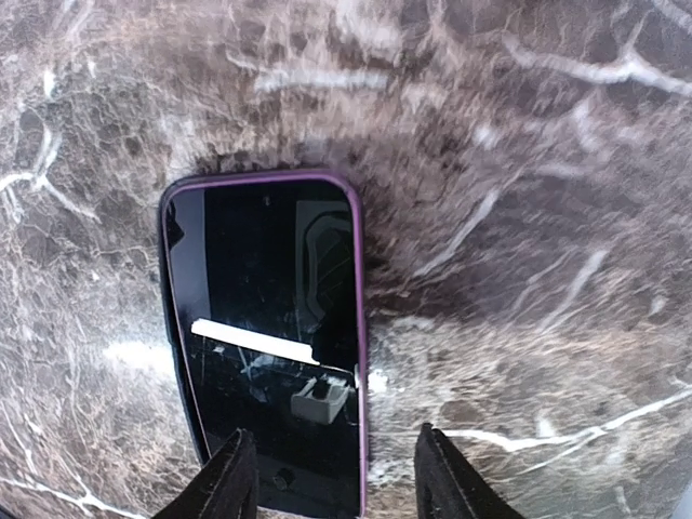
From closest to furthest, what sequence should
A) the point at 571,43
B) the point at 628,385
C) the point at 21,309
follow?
the point at 571,43, the point at 628,385, the point at 21,309

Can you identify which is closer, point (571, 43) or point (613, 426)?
point (571, 43)

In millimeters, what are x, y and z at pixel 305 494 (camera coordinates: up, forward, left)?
(-112, 153, 15)

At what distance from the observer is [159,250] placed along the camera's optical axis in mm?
137

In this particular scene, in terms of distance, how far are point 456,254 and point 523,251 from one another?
26mm

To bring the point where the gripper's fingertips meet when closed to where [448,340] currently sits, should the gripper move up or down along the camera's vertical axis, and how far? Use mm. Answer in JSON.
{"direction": "up", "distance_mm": 22}

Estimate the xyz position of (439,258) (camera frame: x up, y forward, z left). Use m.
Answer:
(0.000, 0.129, -0.037)

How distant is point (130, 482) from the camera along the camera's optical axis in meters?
0.174

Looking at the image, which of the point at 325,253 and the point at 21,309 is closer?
the point at 325,253

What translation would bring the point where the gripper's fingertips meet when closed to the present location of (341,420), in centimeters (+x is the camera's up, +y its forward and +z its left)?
(-1.3, 4.7, -0.2)

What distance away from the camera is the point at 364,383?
139 millimetres

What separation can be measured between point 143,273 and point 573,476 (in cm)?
23.2

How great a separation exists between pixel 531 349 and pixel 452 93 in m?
0.103

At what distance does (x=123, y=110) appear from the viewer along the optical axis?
12.9 cm

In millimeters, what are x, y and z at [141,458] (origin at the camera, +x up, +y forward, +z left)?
(-111, 167, 109)

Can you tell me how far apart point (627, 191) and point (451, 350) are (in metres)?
0.098

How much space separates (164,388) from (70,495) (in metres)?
0.172

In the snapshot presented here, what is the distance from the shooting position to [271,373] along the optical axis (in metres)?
0.139

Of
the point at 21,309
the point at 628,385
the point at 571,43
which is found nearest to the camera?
the point at 571,43

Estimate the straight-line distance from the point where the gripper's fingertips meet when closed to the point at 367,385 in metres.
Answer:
0.048

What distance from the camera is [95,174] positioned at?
0.447 feet

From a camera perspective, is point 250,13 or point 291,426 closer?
point 250,13

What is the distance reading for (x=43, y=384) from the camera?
167mm

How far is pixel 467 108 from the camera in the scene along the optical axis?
0.117 metres

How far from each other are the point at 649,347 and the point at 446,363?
0.338 ft

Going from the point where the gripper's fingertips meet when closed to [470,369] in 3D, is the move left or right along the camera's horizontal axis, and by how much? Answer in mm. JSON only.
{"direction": "right", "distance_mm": 53}

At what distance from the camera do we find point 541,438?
14.0 cm
